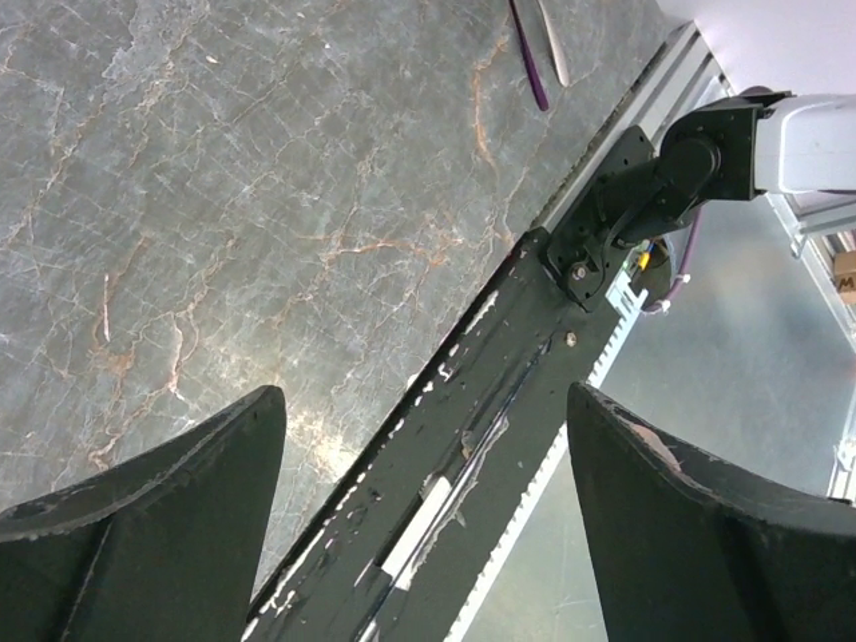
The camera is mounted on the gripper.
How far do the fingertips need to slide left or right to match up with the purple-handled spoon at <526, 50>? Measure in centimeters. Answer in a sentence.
The left/right gap between the gripper fingers and the purple-handled spoon at <526, 50> measures 8.6cm right.

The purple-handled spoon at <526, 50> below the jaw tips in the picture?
No.

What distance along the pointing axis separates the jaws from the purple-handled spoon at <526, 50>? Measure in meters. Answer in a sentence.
The gripper's remaining advance to be level with the purple-handled spoon at <526, 50> is 0.406m.

